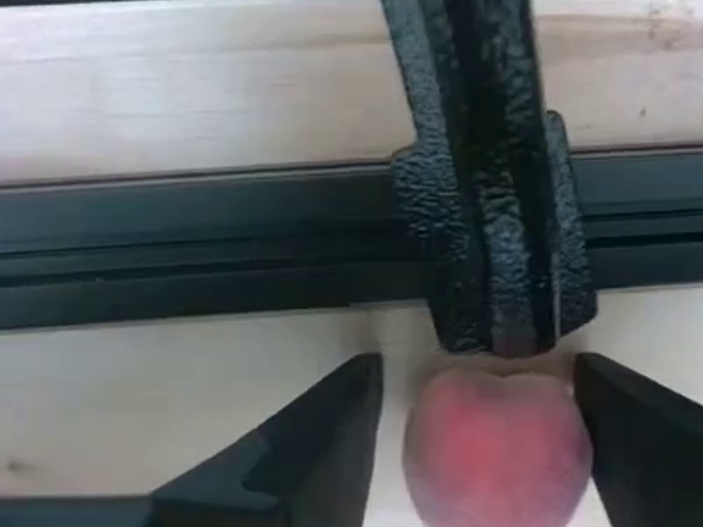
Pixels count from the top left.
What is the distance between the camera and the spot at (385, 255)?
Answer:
3.4 in
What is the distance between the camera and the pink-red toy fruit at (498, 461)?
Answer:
3.3 in
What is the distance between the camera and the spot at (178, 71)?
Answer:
3.4 in
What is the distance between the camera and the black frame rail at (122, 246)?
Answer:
3.7 in
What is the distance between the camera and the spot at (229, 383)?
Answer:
4.0 in
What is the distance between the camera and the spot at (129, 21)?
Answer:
3.3 in
